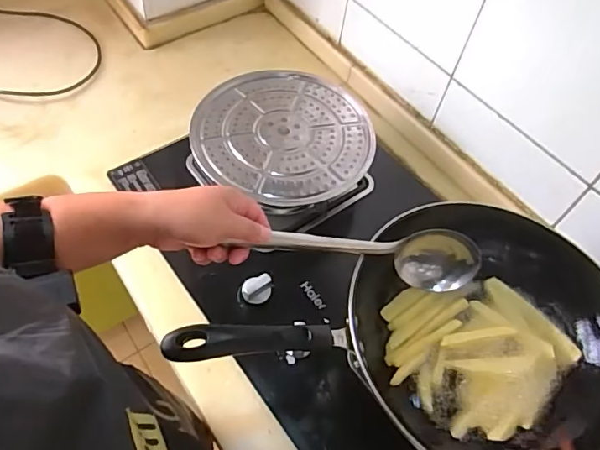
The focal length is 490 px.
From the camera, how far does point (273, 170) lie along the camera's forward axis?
0.699m

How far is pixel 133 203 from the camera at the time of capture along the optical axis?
15.95 inches

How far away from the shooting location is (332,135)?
75.3 cm

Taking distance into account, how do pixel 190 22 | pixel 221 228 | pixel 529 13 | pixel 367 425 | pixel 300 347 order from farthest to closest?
1. pixel 190 22
2. pixel 529 13
3. pixel 367 425
4. pixel 300 347
5. pixel 221 228

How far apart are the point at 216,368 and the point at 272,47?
68.1cm

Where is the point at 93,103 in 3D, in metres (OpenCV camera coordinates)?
(-0.373, -0.219, 0.870)

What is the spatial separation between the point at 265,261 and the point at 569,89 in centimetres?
47.4

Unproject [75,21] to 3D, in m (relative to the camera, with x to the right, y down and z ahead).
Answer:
(-0.469, -0.426, 1.004)

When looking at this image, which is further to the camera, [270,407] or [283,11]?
[283,11]

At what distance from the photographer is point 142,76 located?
926 mm

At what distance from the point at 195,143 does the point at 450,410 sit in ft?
1.592

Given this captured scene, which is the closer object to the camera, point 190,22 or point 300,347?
point 300,347

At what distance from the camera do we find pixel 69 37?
0.980 meters

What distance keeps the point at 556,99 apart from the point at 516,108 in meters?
0.056

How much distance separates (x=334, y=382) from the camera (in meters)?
0.625

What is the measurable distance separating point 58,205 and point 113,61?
65.3cm

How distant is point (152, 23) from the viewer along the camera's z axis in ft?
3.129

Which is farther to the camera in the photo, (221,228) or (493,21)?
(493,21)

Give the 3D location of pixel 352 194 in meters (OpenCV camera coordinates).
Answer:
(0.082, -0.049, 0.789)

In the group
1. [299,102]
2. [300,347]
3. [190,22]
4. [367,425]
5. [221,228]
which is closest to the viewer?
[221,228]

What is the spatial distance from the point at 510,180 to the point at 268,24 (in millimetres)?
595

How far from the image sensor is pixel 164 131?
2.816 ft

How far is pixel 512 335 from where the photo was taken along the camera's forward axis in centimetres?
60.7
